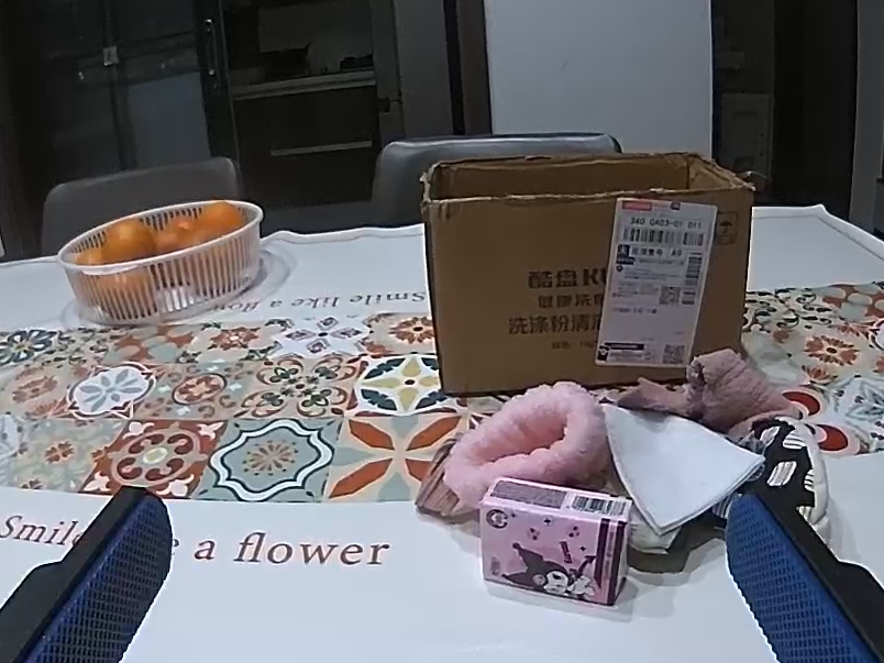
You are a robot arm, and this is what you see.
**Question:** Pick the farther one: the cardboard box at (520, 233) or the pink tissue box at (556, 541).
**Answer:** cardboard box

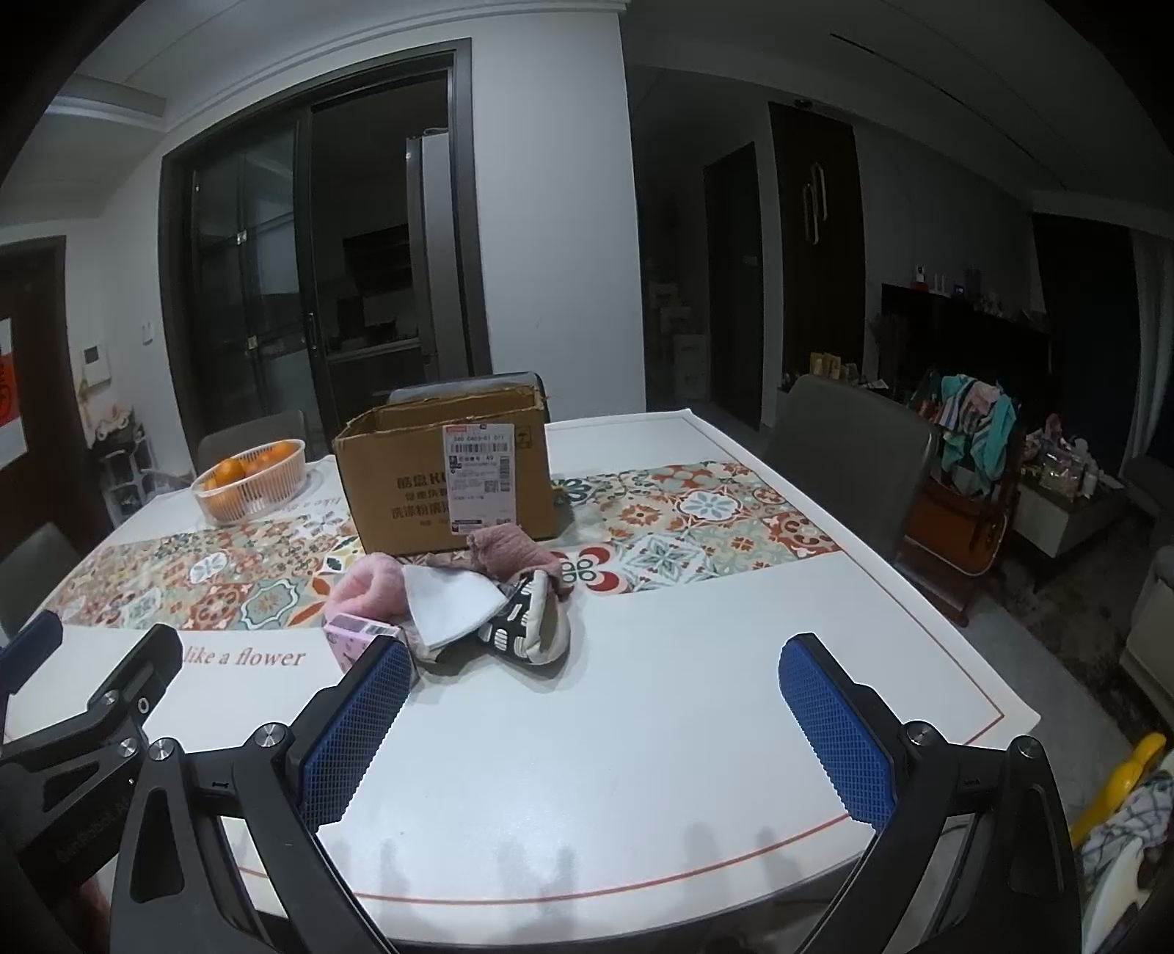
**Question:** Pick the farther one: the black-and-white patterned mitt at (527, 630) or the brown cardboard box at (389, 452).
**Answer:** brown cardboard box

